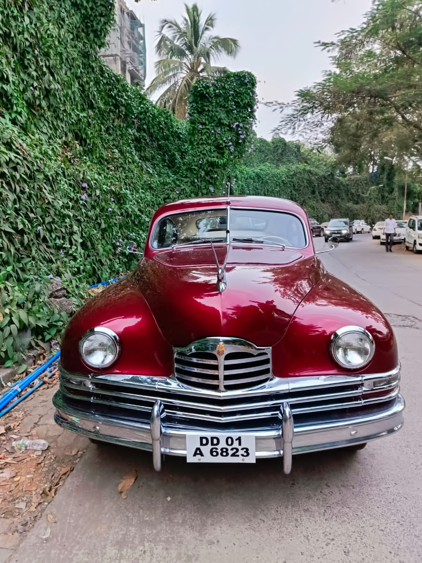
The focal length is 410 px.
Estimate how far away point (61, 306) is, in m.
4.68
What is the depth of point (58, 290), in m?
4.86
